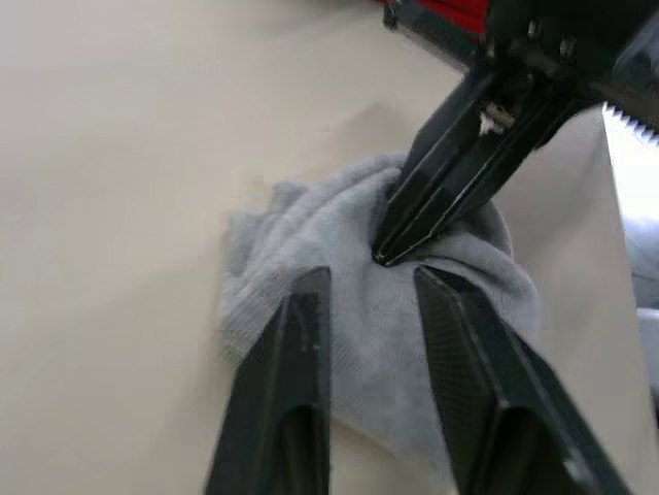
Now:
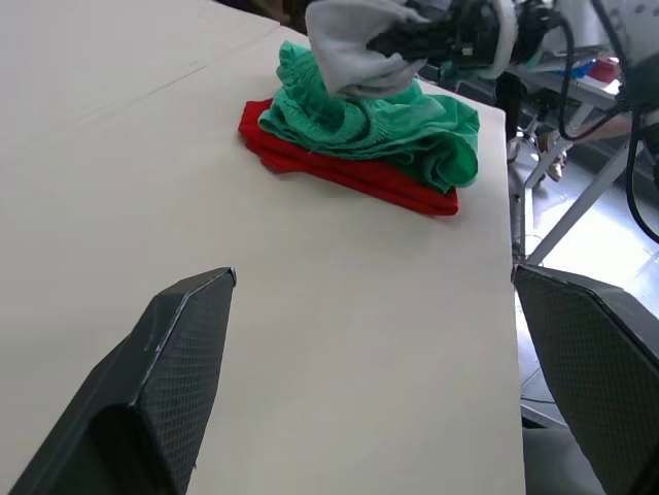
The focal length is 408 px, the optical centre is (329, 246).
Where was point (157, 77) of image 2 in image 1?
out of view
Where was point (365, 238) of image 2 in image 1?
[376, 83]
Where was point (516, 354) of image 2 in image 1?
[625, 254]
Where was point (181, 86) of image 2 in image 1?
out of view
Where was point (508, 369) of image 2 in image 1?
[617, 283]
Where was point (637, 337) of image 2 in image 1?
on the gripper
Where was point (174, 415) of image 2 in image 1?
on the gripper
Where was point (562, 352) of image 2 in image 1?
on the gripper
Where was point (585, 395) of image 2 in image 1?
on the gripper
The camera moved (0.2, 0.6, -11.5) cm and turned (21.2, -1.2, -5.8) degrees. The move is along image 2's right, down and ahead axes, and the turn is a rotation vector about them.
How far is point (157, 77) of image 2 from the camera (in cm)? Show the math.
In image 1: out of view, so can't triangulate
Depth: about 40.0 cm
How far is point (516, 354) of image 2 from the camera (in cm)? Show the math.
In image 1: (625, 254)
Lens distortion: small
Without the rotation = (625, 254) rotated by (-21.2, 1.2, 5.8) degrees = (657, 450)
Disparity in x = 657 - 516 = 141 px
Pixels from centre = 657 - 329 = 328 px
Depth = (focal length * move right - pixels from centre * move ahead) / disparity = (408 * 0.2 - 328 * (-11.5)) / 141 = (81.6 - (-3772)) / 141 = 3853.6 / 141 = 27.3 cm
